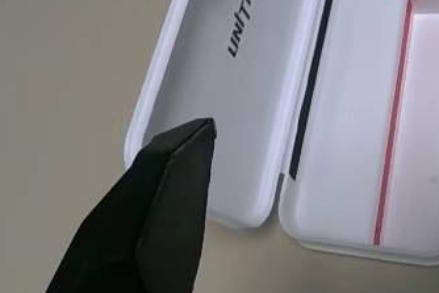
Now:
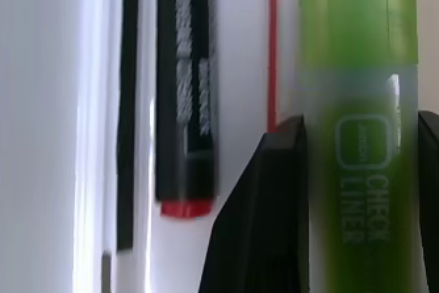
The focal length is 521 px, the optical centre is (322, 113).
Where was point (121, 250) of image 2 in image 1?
[291, 175]
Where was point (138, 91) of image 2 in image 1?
[316, 87]
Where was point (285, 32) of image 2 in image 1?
[408, 61]
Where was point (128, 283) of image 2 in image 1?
[289, 198]
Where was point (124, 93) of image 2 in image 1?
[308, 86]
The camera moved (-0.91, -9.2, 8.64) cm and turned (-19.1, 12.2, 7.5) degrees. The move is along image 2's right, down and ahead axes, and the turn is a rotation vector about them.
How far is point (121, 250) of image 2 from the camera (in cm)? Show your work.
Same point in image 1: (291, 175)
Lens distortion: small
Without the rotation = (291, 175) rotated by (19.1, -12.2, -7.5) degrees = (171, 10)
Parallax in y = 10 - 250 = -240 px
Pixels from centre = 10 - 113 = -103 px
Depth = (focal length * move down - pixels from centre * move ahead) / parallax = (521 * (-9.2) - (-103) * 8.64) / (-240) = (-4793.2 - (-889.92)) / (-240) = -3903.28 / (-240) = 16.3 cm
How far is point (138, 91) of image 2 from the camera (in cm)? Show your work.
Same point in image 1: (316, 87)
Lens distortion: small
Without the rotation = (316, 87) rotated by (19.1, -12.2, -7.5) degrees = (181, -92)
Parallax in y = -92 - 91 = -183 px
Pixels from centre = -92 - 113 = -205 px
Depth = (focal length * move down - pixels from centre * move ahead) / parallax = (521 * (-9.2) - (-205) * 8.64) / (-183) = (-4793.2 - (-1771.2)) / (-183) = -3022 / (-183) = 16.5 cm
